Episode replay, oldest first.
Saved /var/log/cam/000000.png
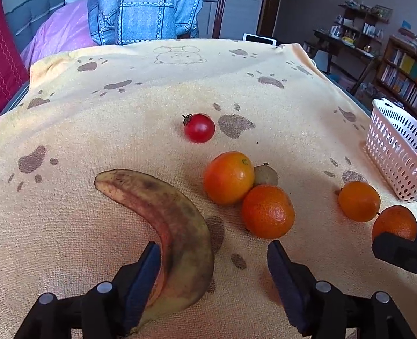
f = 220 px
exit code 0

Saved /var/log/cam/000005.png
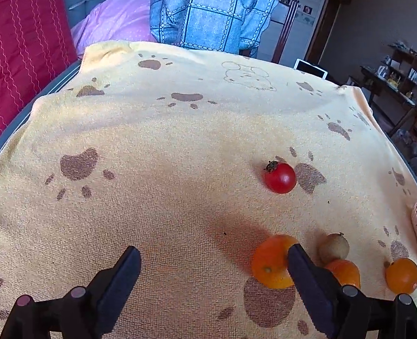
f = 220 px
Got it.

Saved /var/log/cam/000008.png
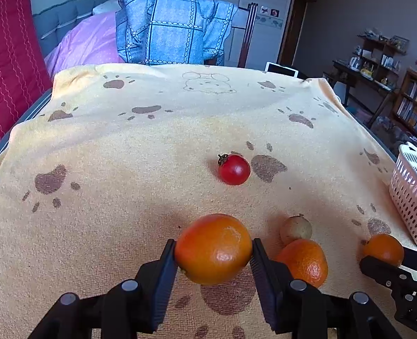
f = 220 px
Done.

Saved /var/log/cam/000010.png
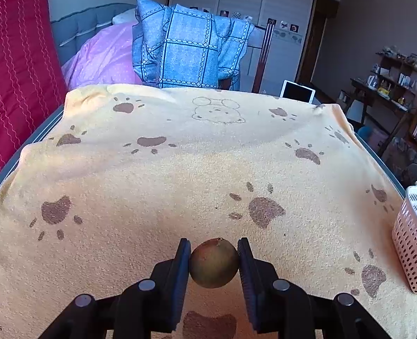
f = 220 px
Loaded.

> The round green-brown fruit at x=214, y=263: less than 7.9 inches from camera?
Yes
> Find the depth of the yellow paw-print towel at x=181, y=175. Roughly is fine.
10 inches
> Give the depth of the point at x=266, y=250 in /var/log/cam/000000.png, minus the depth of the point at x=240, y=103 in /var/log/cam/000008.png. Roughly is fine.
-8 inches
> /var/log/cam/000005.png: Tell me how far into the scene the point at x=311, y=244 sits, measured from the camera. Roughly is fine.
6 inches
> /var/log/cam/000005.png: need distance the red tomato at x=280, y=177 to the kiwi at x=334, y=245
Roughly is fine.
3 inches
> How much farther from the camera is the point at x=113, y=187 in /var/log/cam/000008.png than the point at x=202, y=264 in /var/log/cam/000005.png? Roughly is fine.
2 inches
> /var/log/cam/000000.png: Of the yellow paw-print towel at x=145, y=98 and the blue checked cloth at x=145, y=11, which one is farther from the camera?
The blue checked cloth
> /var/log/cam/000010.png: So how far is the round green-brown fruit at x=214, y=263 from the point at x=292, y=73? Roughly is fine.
154 inches
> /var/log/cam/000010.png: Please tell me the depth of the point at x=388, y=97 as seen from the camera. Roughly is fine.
69 inches
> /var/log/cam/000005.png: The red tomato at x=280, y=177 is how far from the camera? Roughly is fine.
7 inches
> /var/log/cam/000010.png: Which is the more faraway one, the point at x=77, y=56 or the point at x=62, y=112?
The point at x=77, y=56
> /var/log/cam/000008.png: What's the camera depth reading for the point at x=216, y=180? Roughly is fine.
8 inches
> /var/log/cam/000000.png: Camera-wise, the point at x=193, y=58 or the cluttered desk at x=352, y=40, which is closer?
The point at x=193, y=58
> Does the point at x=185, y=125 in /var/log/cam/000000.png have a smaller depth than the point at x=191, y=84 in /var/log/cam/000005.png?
Yes
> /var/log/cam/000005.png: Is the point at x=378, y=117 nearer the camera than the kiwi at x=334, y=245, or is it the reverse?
The kiwi at x=334, y=245
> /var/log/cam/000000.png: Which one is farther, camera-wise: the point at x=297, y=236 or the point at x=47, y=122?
The point at x=47, y=122
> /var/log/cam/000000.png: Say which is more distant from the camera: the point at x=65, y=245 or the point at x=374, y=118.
The point at x=374, y=118
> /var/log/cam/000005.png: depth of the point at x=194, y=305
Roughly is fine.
5 inches
